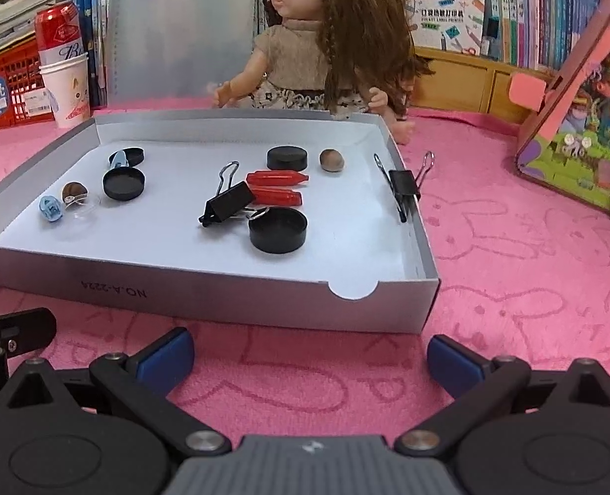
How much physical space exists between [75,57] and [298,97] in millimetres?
321

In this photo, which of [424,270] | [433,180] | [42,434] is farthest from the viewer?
[433,180]

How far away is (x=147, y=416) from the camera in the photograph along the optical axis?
0.06 metres

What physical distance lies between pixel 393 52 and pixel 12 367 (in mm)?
396

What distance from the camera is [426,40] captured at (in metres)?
0.41

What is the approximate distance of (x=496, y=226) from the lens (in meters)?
0.25

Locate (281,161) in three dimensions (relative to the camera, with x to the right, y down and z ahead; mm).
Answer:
(-19, -69, 291)

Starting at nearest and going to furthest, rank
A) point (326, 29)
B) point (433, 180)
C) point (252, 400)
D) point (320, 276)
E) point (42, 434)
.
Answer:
point (42, 434), point (252, 400), point (320, 276), point (433, 180), point (326, 29)

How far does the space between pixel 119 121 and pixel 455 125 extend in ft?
1.32

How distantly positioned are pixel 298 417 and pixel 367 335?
0.173ft

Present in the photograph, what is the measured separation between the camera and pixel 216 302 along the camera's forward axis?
159mm

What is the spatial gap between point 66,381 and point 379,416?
11.3 centimetres

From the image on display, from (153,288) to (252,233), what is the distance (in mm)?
71

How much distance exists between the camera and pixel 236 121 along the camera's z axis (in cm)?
33.5

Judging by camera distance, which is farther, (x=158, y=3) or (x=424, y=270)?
(x=158, y=3)

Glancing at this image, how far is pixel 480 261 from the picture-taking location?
0.21 meters

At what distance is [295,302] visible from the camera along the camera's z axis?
0.507 feet

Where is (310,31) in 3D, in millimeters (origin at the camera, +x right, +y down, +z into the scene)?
(5, -229, 344)

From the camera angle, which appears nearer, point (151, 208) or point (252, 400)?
point (252, 400)

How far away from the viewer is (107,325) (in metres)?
0.16

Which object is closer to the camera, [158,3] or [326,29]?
[326,29]

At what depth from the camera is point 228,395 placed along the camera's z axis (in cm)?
14.1

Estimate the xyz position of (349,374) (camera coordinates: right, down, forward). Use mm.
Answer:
(19, 55, 152)
